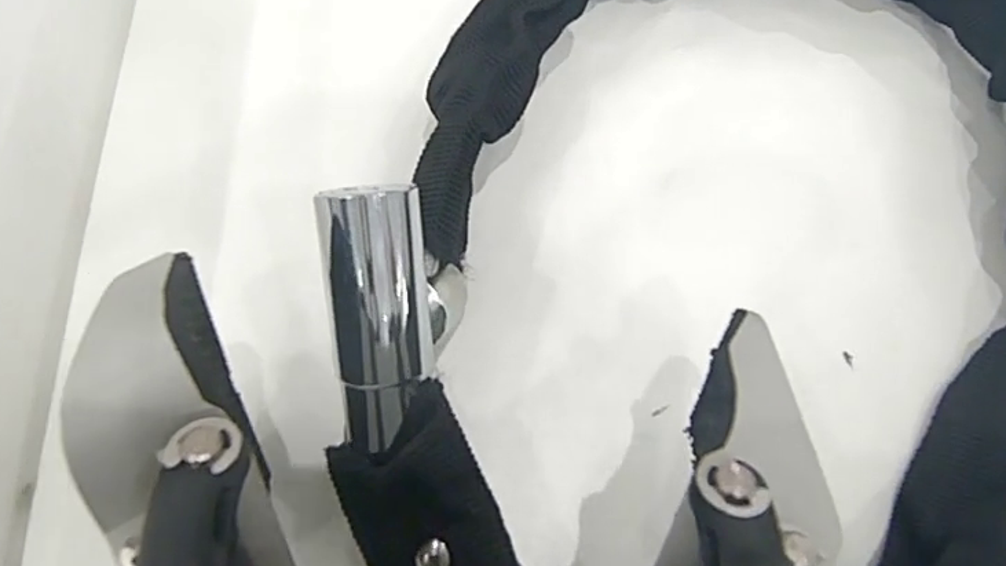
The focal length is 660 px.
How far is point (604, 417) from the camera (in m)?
0.144
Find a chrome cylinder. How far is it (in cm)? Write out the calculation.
Pixel: (370, 227)
Edges: (365, 187), (397, 434)
Size in the image = sqrt((397 - 365)^2 + (434 - 187)^2) = 249 px
Physical size ≈ 4.4 cm
Depth = focal length * physical size / size in the image = 660 * 4.4 / 249 = 11.7 cm
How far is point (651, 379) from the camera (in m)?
0.147
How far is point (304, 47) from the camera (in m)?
0.179
